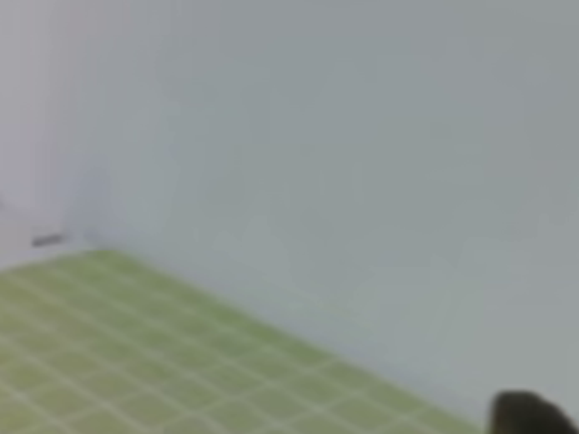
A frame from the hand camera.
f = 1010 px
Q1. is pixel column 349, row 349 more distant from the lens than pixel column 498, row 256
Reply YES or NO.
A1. YES

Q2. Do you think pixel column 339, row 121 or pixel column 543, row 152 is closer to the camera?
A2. It's pixel column 543, row 152.

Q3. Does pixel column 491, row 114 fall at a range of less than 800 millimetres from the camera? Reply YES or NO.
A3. YES

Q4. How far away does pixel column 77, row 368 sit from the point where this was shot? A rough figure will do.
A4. Looks like 738 millimetres.

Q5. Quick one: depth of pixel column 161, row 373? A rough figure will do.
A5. 744 millimetres, roughly.

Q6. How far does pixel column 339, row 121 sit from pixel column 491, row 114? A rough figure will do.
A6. Close to 133 millimetres.

